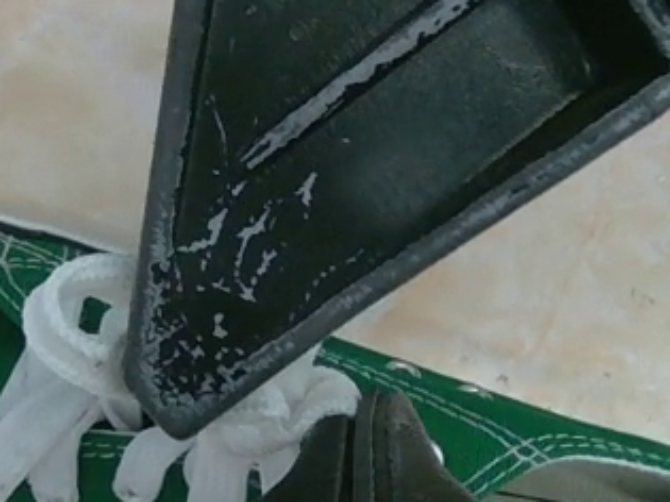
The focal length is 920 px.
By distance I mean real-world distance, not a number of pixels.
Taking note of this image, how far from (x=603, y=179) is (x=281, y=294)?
0.609 ft

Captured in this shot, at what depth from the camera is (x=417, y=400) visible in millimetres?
188

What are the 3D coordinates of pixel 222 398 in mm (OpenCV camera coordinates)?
(-16, 20, 127)

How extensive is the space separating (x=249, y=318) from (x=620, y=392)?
16.4 centimetres

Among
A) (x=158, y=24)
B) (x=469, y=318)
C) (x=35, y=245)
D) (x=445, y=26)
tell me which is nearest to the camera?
(x=445, y=26)

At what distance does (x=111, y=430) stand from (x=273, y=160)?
9.0 cm

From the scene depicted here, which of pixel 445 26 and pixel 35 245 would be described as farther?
pixel 35 245

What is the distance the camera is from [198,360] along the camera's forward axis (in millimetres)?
125

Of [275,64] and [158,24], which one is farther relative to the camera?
[158,24]

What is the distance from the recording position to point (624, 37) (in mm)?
108

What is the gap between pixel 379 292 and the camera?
122mm

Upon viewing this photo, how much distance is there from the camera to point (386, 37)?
0.380 ft

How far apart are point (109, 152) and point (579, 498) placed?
0.163 m

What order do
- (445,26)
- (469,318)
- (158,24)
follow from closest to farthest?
(445,26)
(469,318)
(158,24)

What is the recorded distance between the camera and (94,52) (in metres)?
0.285

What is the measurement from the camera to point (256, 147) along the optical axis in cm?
11.9

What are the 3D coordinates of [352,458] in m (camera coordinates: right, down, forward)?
(0.002, 0.026, 0.115)

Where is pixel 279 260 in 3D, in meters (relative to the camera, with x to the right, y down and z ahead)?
(-0.007, 0.001, 0.123)

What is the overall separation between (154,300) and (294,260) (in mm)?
20

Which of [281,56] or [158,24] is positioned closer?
[281,56]

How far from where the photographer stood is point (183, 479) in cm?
18.8

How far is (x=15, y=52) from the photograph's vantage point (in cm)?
28.3

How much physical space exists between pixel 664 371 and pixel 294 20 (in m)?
0.186
